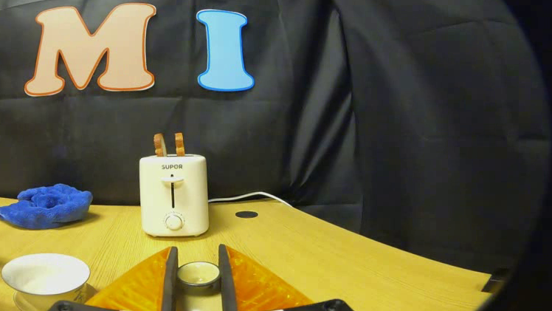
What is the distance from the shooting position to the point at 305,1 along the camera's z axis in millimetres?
772

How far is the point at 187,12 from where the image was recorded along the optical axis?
59.1 centimetres

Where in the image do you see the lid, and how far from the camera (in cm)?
(198, 300), 9.2 cm

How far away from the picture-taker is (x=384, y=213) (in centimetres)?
70.6

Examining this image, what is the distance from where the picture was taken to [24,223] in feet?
0.817

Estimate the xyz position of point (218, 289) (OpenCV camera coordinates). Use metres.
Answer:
(-0.023, 0.078, 0.100)

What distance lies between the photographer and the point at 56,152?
44.4cm

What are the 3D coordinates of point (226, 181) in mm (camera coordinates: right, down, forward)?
(-148, 90, 701)

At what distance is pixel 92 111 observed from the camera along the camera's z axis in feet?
1.592

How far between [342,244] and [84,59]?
809 millimetres

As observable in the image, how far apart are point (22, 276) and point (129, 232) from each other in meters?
0.328

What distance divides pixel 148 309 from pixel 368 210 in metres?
0.796

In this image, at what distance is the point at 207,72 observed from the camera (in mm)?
637

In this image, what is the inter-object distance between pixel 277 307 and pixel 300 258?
0.995 ft

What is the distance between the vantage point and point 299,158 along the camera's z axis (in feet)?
2.486

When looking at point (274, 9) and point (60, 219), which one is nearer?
point (60, 219)

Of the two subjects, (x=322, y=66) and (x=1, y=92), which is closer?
(x=1, y=92)

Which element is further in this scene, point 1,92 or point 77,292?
point 1,92
